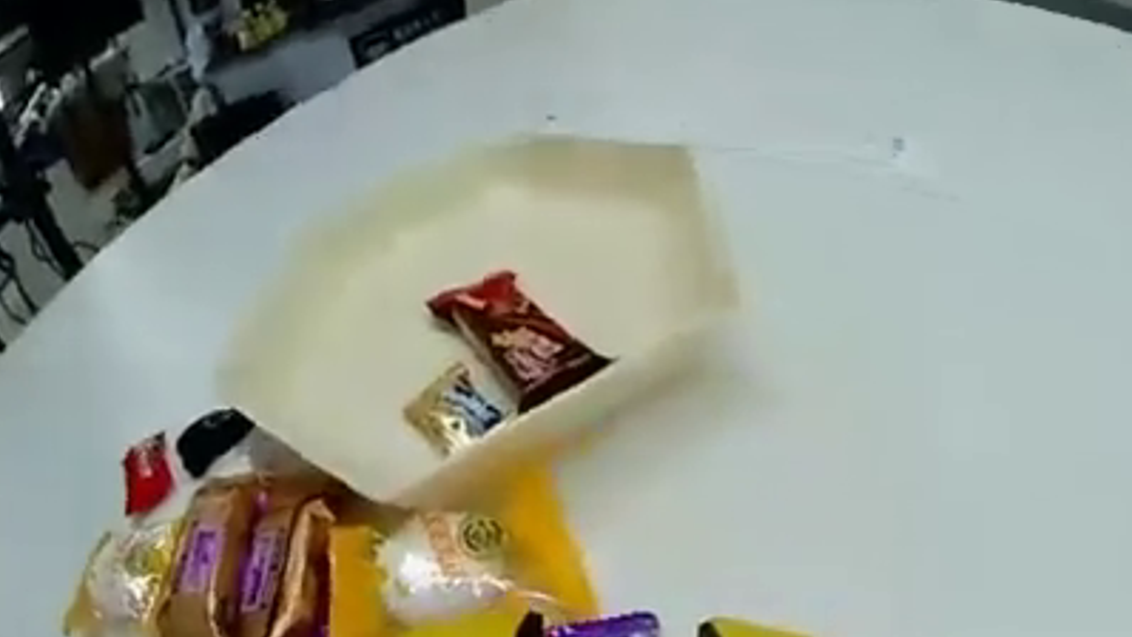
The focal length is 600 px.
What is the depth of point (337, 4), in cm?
219.4
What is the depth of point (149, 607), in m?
0.154
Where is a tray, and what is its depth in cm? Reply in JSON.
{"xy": [604, 226], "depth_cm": 26.9}
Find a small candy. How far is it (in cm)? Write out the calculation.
Position in the image: (450, 410)
Edges: (425, 436), (480, 390)
Size in pixels = sqrt((480 - 425)**2 + (436 - 390)**2) = 72 px
Actual size ~ 2.4 cm
Depth = focal length * actual size / size in pixels = 600 * 2.4 / 72 = 20.0 cm
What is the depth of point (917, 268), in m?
0.222
